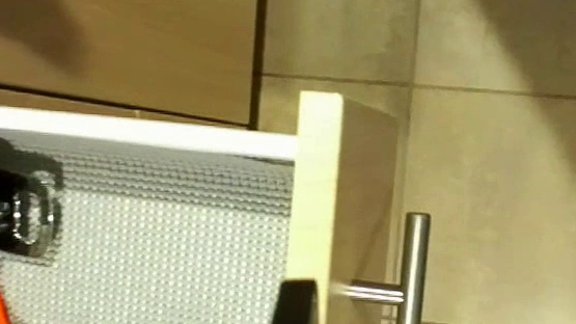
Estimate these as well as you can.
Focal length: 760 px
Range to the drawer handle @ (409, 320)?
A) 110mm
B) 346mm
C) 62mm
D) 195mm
B) 346mm
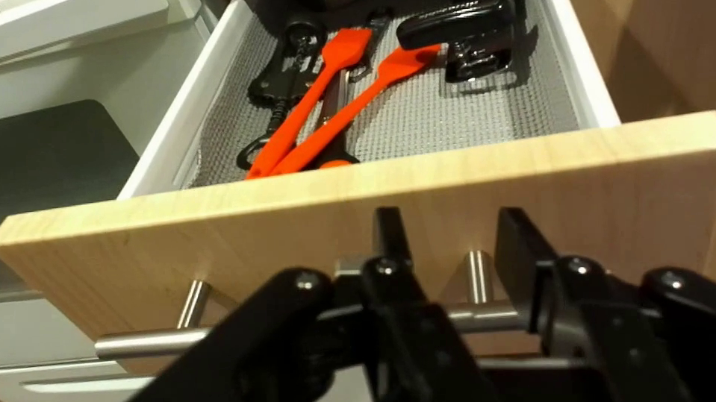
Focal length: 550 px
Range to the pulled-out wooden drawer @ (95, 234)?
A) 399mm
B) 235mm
B) 235mm
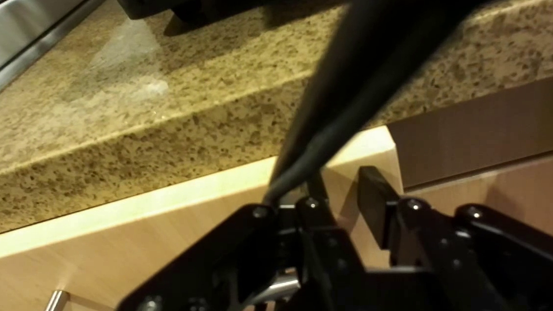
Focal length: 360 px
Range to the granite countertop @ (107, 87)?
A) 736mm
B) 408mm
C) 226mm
C) 226mm
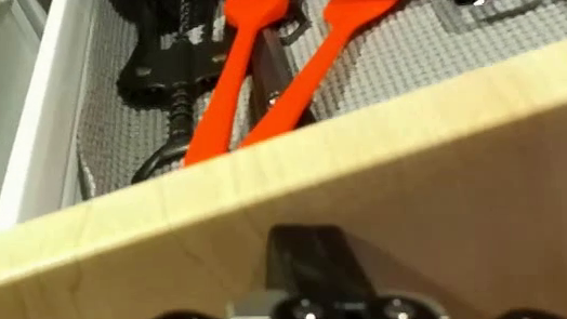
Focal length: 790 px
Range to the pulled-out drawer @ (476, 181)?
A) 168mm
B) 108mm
A) 168mm
